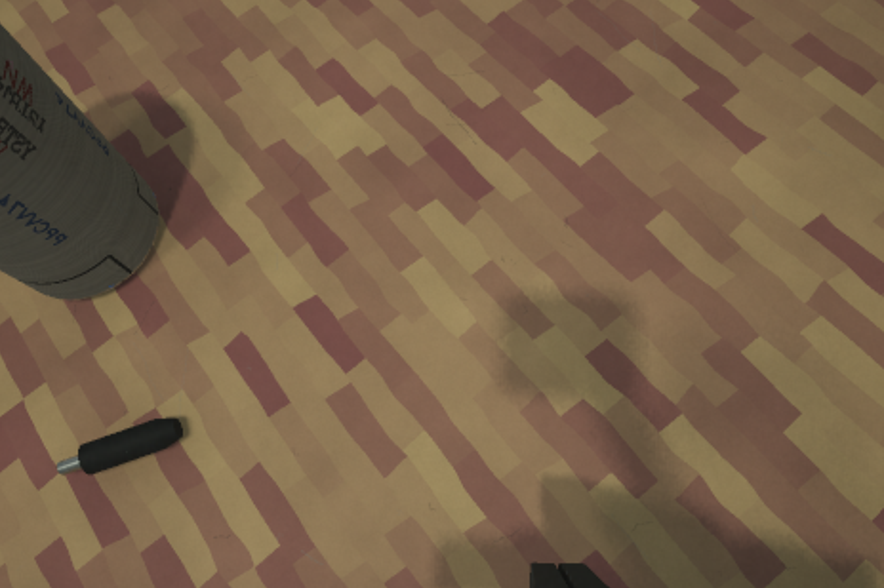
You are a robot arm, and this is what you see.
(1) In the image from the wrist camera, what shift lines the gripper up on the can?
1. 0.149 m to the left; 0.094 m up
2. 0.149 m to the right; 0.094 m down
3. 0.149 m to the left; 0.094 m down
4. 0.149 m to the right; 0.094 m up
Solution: 1. 0.149 m to the left; 0.094 m up
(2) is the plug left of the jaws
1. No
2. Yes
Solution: 2. Yes
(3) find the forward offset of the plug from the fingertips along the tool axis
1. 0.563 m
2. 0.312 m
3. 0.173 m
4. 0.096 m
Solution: 4. 0.096 m
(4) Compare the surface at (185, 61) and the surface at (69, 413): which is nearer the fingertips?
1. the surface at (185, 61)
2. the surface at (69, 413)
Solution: 2. the surface at (69, 413)
